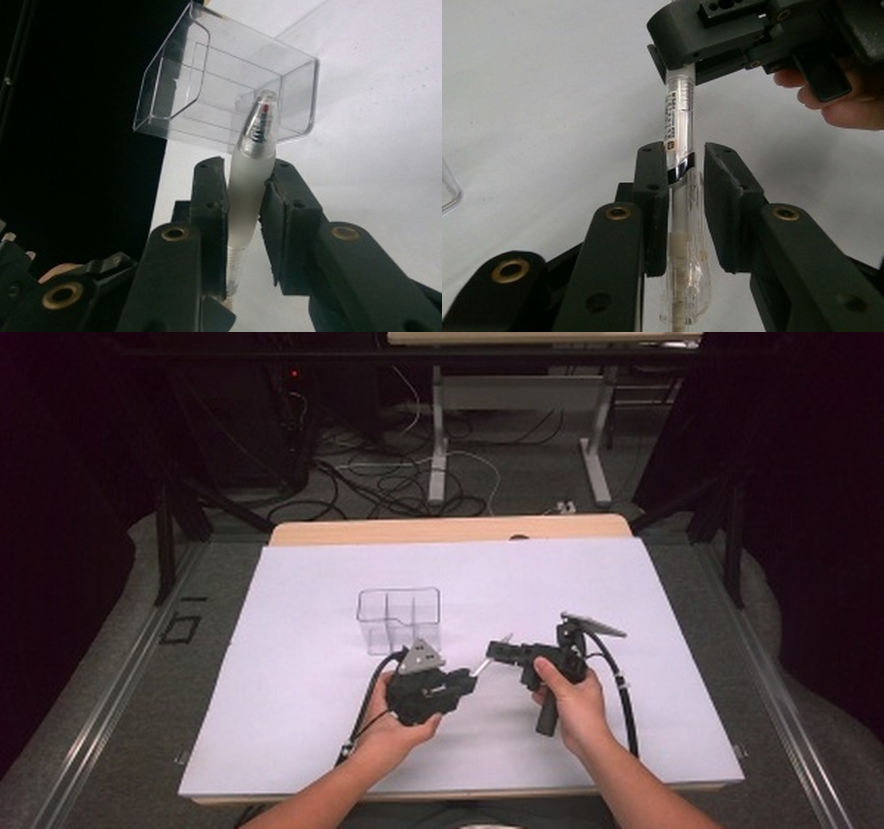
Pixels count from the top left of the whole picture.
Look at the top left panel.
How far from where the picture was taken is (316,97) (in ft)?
0.74

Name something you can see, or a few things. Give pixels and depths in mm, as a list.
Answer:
- frosted barrel (246, 181): 90 mm

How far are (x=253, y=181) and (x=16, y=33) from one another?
1.28m

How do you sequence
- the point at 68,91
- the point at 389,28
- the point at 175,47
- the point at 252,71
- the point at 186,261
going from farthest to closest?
the point at 68,91, the point at 175,47, the point at 252,71, the point at 389,28, the point at 186,261

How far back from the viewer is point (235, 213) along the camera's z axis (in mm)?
98

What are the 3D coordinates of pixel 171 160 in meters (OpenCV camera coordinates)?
(-0.081, -0.008, 0.515)

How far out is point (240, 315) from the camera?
0.25 meters

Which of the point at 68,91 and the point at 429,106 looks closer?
the point at 429,106

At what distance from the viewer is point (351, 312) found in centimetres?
5.2

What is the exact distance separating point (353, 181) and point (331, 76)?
76 mm

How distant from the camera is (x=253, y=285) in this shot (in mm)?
244

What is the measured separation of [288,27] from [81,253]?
115.2cm

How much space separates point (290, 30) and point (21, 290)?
0.27 m

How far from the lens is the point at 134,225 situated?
4.065 feet

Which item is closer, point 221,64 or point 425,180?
point 425,180

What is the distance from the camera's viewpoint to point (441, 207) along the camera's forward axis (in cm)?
13.6

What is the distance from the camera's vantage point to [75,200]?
115.1 centimetres

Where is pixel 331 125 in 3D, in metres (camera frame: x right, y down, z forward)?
(0.070, -0.026, 0.205)
